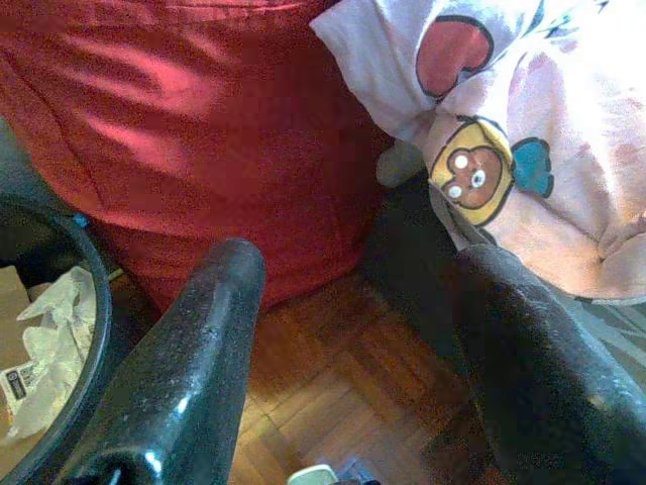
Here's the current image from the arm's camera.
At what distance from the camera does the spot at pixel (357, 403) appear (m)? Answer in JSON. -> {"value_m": 0.600}
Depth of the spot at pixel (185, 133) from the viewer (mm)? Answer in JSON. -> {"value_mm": 356}
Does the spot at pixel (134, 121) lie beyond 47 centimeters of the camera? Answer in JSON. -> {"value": false}
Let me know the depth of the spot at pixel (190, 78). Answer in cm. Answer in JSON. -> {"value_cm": 31.6}
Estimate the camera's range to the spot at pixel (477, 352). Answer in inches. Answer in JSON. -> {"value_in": 3.3}
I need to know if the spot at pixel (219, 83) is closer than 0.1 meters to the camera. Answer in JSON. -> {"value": false}
